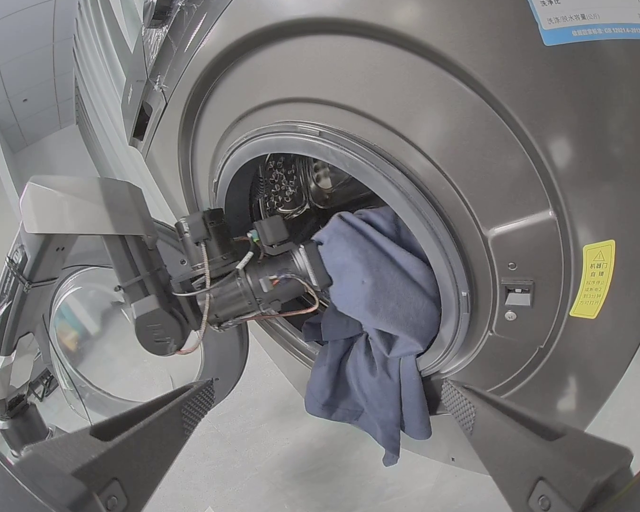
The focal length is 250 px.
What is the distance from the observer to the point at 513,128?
8.9cm

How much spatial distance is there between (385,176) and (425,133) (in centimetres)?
3.6

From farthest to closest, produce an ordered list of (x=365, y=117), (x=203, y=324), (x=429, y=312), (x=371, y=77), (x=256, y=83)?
(x=203, y=324)
(x=429, y=312)
(x=256, y=83)
(x=365, y=117)
(x=371, y=77)

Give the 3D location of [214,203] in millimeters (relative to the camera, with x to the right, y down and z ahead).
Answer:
(-139, -69, 306)

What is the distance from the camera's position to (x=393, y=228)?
21.7cm

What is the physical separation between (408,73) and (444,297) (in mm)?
150

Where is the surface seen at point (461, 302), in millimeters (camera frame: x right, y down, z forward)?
(104, 34, 164)

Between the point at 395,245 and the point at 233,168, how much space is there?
176mm

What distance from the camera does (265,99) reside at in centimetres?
17.1

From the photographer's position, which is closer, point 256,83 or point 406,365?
point 256,83

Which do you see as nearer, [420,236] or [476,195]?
[476,195]

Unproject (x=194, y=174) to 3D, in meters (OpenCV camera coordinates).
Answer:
(-0.171, -0.111, 0.304)

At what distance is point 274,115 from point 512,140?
0.535 ft

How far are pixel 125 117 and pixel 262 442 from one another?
32.24 inches

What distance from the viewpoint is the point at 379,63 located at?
11.0 cm

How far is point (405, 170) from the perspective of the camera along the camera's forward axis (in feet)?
0.47

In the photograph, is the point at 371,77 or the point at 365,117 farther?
the point at 365,117

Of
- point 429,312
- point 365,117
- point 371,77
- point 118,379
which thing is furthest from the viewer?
point 118,379

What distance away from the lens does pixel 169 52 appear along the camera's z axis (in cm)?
17.5

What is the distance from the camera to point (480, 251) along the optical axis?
0.14 m

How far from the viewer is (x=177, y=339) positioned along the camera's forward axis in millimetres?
216

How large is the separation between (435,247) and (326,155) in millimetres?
97

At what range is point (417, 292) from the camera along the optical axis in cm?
20.1
